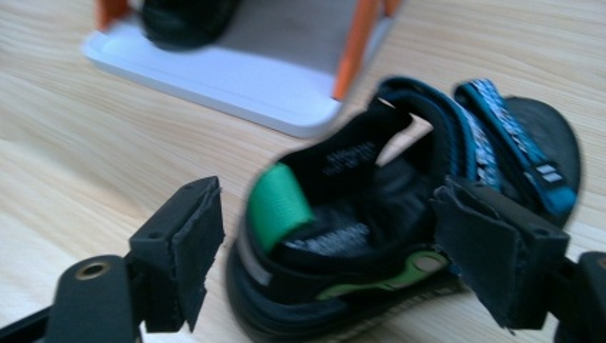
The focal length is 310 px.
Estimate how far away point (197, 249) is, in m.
0.077
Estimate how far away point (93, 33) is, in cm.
30.6
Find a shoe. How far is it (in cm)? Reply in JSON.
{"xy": [338, 260], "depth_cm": 9.5}
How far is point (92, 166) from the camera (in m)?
0.217
